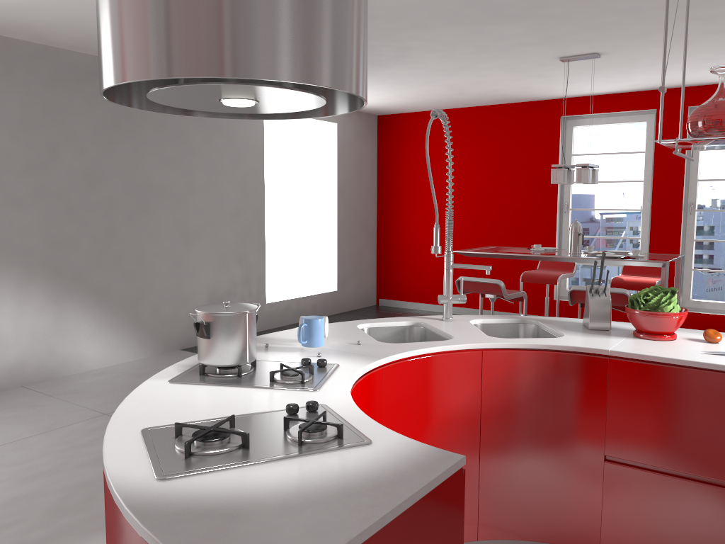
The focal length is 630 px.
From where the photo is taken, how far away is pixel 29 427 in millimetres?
3937

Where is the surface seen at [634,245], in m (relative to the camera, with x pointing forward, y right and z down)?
(6.91, 2.99, -0.29)

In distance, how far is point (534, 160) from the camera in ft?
24.1

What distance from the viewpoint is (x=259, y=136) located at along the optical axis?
22.1 feet

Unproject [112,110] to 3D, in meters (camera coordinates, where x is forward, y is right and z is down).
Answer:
(5.30, -2.11, -1.36)

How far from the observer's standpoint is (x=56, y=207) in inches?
195

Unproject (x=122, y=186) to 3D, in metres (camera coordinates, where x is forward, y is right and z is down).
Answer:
(5.42, -2.07, -0.74)

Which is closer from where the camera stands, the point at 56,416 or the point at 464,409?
the point at 464,409

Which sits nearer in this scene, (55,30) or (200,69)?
(200,69)

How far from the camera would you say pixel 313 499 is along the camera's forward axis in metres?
1.11

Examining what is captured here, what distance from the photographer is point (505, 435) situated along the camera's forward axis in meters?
2.42

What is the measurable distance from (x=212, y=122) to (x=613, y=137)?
4318 mm

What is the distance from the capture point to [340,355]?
2.17 m

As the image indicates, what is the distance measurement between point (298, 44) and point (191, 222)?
4990 mm

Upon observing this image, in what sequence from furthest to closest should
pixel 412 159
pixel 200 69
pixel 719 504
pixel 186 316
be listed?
1. pixel 412 159
2. pixel 186 316
3. pixel 719 504
4. pixel 200 69

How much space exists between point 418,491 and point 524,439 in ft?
4.55

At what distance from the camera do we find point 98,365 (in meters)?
5.35

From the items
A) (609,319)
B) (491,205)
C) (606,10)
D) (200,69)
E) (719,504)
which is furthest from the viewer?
(491,205)

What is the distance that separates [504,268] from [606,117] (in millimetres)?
2054

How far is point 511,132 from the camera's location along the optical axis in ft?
24.5

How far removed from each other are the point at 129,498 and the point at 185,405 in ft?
1.70

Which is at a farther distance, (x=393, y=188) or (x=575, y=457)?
(x=393, y=188)

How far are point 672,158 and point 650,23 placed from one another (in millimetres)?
2712
